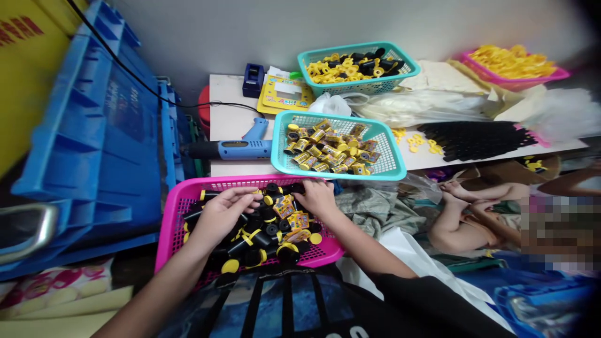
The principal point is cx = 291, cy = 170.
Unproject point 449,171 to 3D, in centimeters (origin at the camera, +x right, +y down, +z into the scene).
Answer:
(76.8, 0.4, 71.7)

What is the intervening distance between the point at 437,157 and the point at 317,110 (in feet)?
1.711

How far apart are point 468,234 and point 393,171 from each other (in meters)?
0.456

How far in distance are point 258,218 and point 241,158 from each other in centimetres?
20.6

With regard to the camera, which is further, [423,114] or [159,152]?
[423,114]

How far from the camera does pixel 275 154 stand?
34.8 cm

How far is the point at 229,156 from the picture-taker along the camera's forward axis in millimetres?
377

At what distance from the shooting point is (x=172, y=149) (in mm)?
411

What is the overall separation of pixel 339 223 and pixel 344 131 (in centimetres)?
38.3

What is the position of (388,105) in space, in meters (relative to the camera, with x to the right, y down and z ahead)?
(0.333, -0.297, 0.506)

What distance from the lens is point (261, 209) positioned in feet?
1.207

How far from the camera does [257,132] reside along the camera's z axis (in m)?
0.435

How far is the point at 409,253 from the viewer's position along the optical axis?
1.591 feet

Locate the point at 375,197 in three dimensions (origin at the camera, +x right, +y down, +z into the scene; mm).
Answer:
(342, 145, 602)

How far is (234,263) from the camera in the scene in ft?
0.925

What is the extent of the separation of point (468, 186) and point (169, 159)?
165.3 centimetres

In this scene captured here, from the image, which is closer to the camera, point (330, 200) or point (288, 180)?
point (330, 200)

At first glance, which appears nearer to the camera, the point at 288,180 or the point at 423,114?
the point at 288,180

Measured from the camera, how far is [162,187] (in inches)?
13.98

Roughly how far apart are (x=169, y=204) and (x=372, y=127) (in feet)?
1.977

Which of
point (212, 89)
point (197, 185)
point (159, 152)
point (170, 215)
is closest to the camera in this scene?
point (170, 215)

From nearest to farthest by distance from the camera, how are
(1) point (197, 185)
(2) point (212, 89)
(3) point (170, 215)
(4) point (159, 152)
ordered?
(3) point (170, 215) → (1) point (197, 185) → (4) point (159, 152) → (2) point (212, 89)

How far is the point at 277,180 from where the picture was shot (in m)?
0.384
